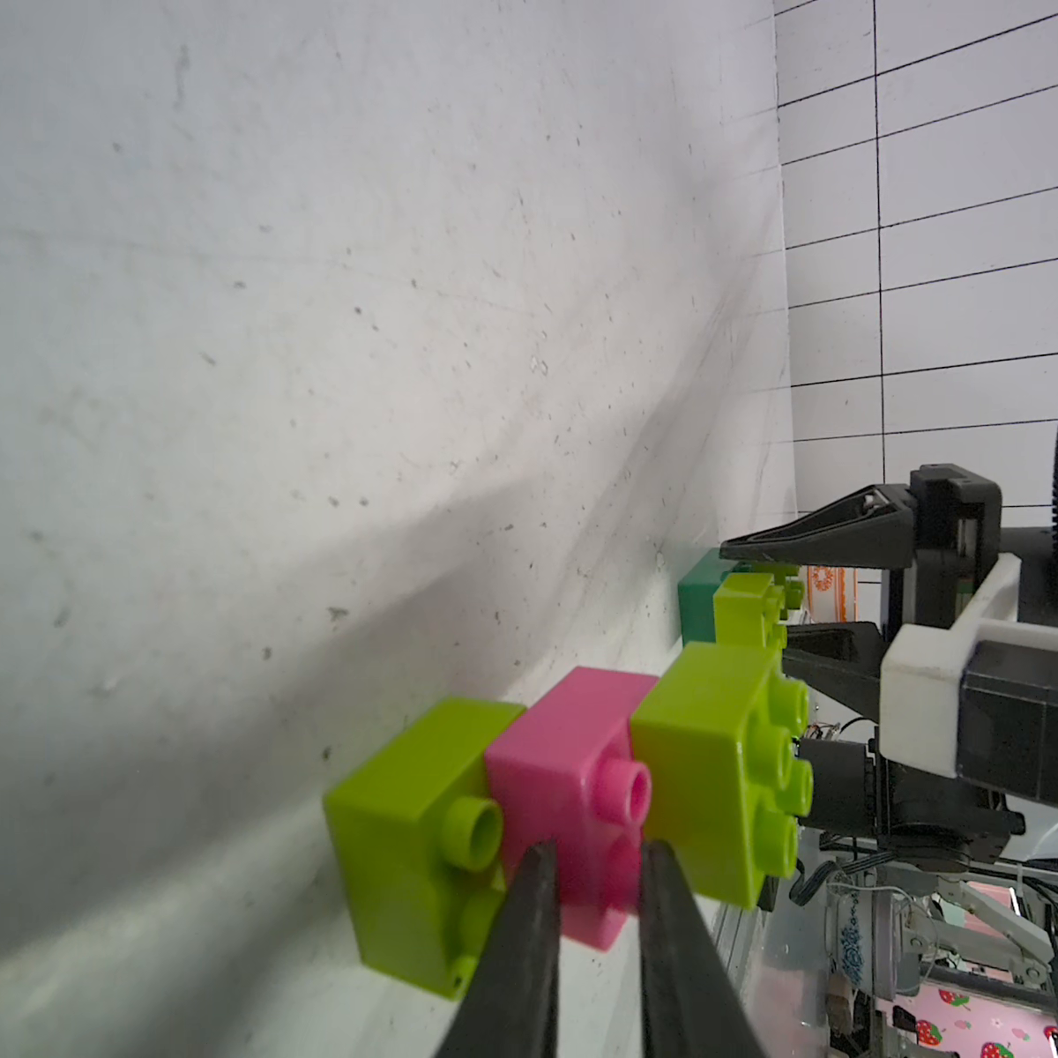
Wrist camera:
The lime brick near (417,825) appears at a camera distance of 8.5 centimeters.
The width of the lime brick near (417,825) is 2.7 centimeters.
